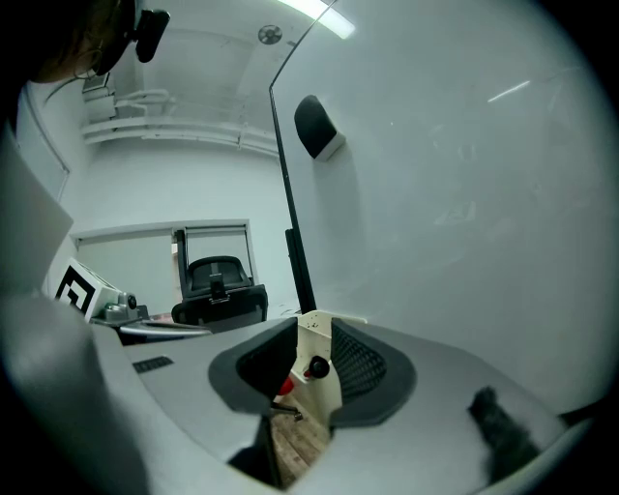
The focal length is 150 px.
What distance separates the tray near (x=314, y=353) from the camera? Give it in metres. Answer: About 0.18 m
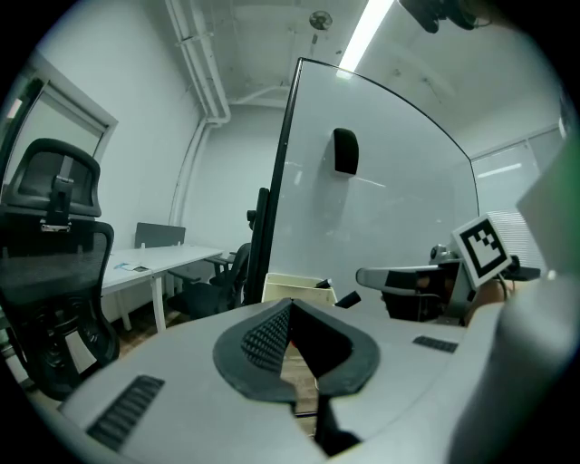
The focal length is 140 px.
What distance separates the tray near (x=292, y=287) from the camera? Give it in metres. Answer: About 0.22 m
